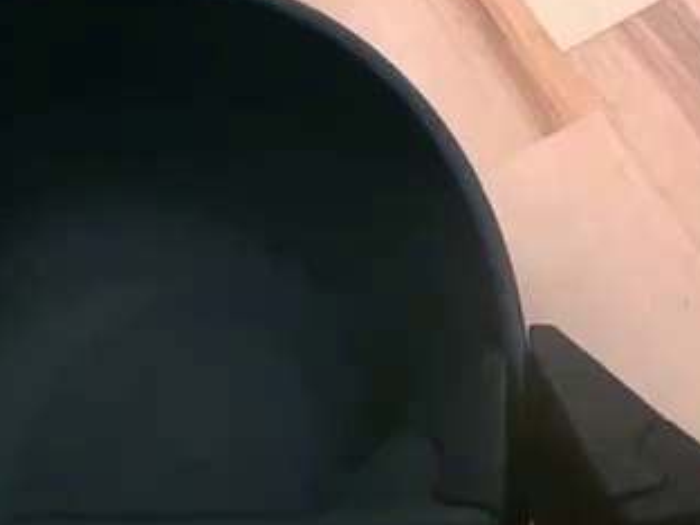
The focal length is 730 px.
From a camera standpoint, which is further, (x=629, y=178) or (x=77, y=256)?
(x=629, y=178)

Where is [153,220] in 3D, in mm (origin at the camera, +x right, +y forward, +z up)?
(-40, 157, 9)

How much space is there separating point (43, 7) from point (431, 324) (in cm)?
9.0

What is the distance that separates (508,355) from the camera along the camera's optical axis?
3.68 inches

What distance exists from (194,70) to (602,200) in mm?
140

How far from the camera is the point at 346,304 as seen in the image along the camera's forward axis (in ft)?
0.472

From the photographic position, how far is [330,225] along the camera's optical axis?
0.467ft

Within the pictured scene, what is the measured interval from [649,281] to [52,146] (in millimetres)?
165

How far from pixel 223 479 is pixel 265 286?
0.038m

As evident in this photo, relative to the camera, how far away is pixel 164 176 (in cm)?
15.3

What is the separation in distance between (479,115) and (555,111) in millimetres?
26

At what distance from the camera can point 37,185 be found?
0.155 m

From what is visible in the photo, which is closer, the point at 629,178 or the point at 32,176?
the point at 32,176

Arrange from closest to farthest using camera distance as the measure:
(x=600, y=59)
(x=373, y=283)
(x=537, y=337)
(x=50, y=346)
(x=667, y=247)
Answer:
(x=537, y=337), (x=373, y=283), (x=50, y=346), (x=667, y=247), (x=600, y=59)

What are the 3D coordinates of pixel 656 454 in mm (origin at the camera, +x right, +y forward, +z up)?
(28, 65, -18)

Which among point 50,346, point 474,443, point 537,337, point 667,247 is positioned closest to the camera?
point 474,443

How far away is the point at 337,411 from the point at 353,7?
18.7 cm

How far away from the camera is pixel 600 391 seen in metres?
0.080

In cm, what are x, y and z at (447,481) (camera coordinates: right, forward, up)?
(0.9, 6.2, -1.9)

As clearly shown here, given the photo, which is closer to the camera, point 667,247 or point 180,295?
point 180,295

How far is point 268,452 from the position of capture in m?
0.146

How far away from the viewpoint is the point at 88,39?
5.50 inches

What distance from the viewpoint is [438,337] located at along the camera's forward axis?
127mm
